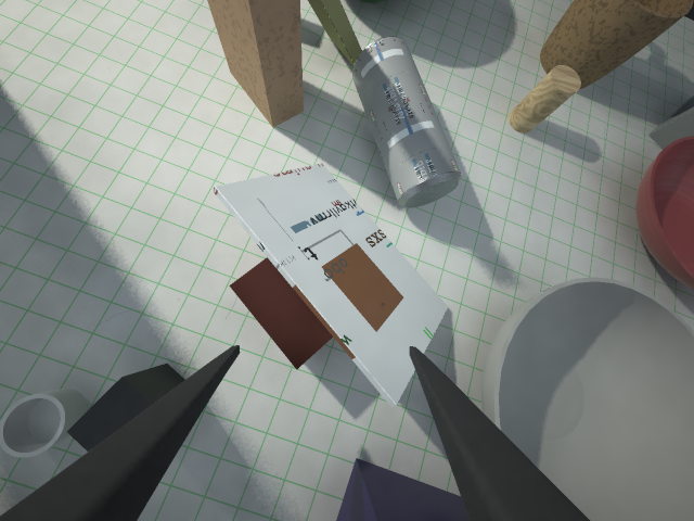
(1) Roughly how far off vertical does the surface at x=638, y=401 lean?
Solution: 44 deg
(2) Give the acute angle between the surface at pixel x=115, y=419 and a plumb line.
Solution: 90 deg
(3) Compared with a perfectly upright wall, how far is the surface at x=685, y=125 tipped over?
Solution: 0 deg
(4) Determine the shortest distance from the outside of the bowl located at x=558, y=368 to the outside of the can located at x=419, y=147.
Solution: 9.9 cm
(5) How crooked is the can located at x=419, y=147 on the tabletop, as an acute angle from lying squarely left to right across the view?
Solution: 72 deg
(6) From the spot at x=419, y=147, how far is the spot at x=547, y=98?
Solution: 14.8 cm
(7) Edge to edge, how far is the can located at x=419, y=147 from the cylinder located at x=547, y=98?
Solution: 10.6 cm
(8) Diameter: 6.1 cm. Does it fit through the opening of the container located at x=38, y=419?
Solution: nope
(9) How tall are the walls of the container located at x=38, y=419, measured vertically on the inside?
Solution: 1.4 cm
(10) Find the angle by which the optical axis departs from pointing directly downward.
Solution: 15 deg
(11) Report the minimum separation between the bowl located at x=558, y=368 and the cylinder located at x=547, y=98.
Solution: 16.4 cm
